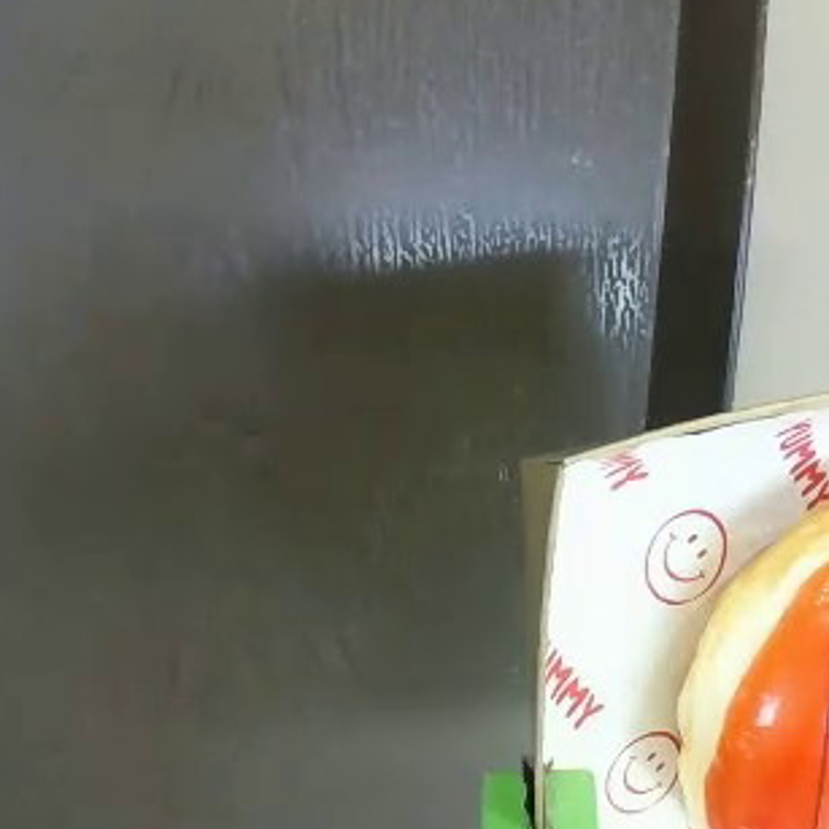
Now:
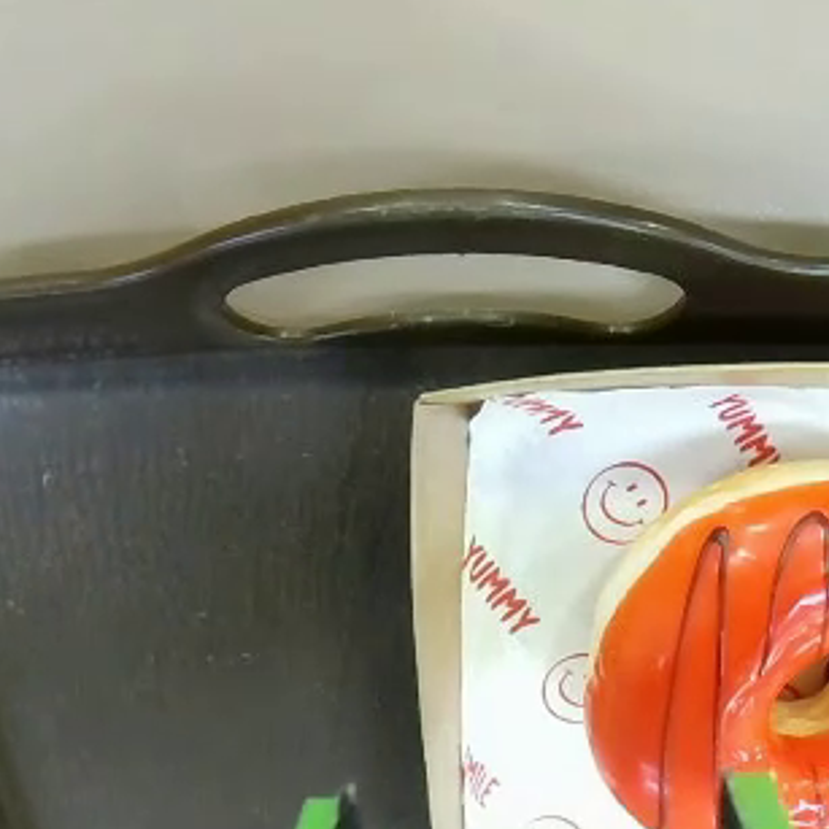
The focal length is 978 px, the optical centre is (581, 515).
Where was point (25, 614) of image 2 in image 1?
out of view
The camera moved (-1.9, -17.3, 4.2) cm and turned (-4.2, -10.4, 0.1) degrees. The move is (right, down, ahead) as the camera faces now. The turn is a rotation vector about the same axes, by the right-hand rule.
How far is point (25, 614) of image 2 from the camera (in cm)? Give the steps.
Same point in image 1: out of view, so can't triangulate
Depth by eye ≈ 20.1 cm
